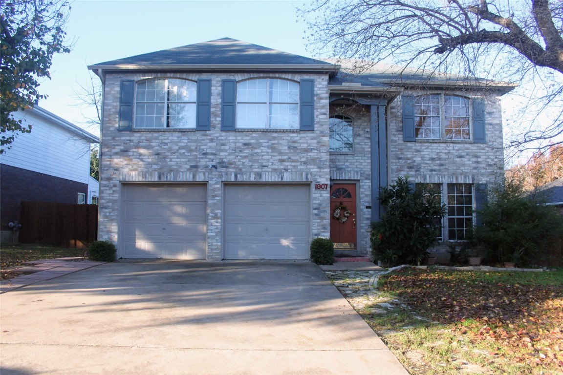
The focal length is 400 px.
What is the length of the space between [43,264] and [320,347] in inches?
340

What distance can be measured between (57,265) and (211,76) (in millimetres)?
6632

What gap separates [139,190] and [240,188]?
9.86ft

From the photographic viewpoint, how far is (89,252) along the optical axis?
11133mm

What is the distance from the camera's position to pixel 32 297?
22.8ft

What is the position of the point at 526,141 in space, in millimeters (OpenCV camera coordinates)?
(4167, -777, 6750)

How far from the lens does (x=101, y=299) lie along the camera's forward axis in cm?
696

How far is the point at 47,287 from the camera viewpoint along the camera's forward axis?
25.3 feet

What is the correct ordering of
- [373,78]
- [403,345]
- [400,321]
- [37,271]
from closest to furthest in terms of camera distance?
1. [403,345]
2. [400,321]
3. [37,271]
4. [373,78]

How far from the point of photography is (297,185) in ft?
38.6

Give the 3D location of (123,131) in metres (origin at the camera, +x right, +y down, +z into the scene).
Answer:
(-4.65, -1.65, 11.68)

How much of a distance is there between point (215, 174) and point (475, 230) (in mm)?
8031

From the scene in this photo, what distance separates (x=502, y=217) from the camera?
37.9 feet

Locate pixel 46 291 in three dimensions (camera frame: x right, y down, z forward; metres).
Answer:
(-4.40, 1.94, 7.43)

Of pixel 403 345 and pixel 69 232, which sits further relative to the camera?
pixel 69 232

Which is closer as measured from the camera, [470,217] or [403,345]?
[403,345]

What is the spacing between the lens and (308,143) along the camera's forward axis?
38.0ft

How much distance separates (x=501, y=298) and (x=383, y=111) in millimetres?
6503

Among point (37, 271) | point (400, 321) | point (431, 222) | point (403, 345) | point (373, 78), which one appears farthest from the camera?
point (373, 78)

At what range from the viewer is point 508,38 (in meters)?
7.09

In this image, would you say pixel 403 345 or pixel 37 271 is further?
pixel 37 271

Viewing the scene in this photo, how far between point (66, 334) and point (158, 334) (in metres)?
1.17

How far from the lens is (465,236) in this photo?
1259 centimetres
